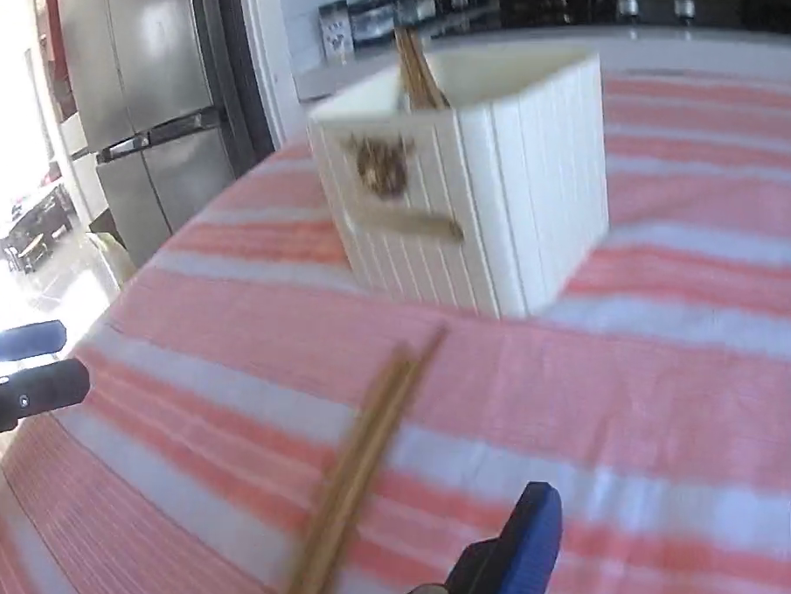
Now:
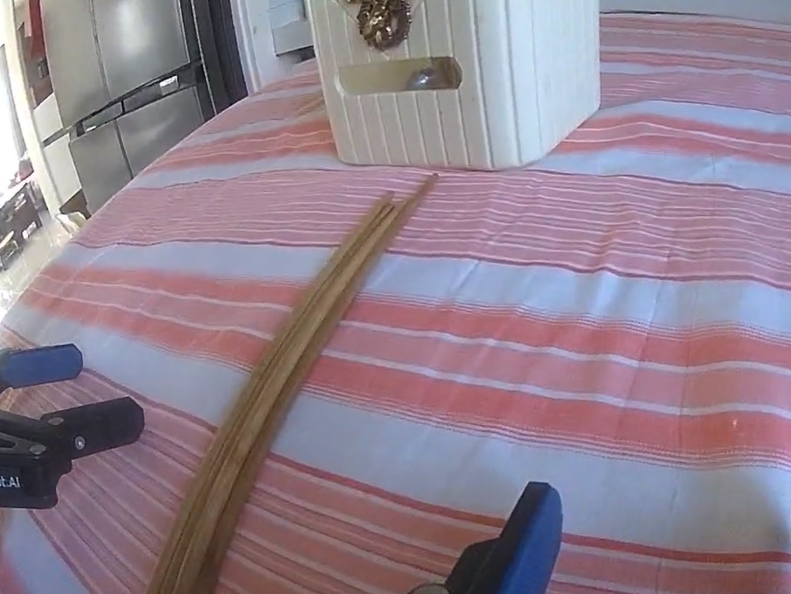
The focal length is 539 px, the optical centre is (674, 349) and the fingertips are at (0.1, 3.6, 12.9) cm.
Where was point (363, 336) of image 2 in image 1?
[391, 514]
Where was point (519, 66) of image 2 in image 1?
[519, 229]
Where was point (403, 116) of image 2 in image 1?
[410, 257]
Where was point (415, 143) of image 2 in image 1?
[424, 282]
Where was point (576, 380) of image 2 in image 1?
[571, 582]
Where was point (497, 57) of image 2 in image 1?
[496, 221]
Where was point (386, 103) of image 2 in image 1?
[393, 242]
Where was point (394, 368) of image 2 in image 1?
[419, 554]
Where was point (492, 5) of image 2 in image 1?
[486, 173]
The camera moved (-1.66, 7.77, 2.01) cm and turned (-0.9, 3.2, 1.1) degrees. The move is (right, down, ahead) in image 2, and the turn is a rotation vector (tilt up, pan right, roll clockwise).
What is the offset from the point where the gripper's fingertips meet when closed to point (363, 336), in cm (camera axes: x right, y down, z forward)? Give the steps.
In image 1: (391, 514)
Lens distortion: too large to triangulate
Estimated depth: about 17.6 cm
Right of the camera: about -11.5 cm
Down from the camera: about -0.5 cm
From the fingertips = (right, down, depth) - fingertips = (-11.5, -0.5, 17.6) - (0.1, 3.6, 12.9) = (-11.6, -4.1, 4.7) cm
Between the fingers? no
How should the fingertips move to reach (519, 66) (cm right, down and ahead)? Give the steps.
In image 1: (519, 229)
Lens distortion: too large to triangulate
Estimated depth: about 23.5 cm
Right of the camera: about -7.7 cm
Down from the camera: about -14.2 cm
From the fingertips = (right, down, depth) - fingertips = (-7.7, -14.2, 23.5) - (0.1, 3.6, 12.9) = (-7.8, -17.8, 10.6) cm
Between the fingers? no
